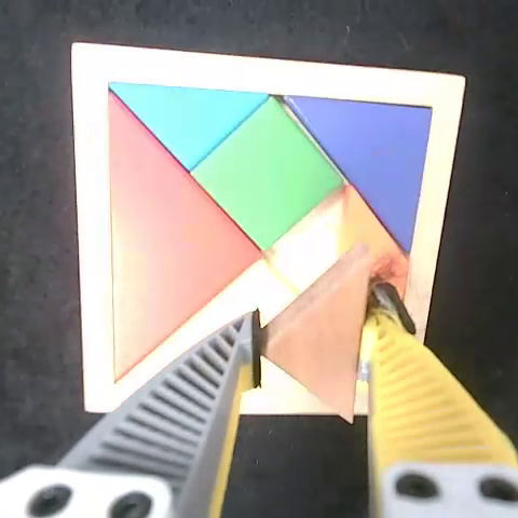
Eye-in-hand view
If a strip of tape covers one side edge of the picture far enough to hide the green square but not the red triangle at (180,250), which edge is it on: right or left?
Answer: Right
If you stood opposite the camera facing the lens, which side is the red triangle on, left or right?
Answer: Right
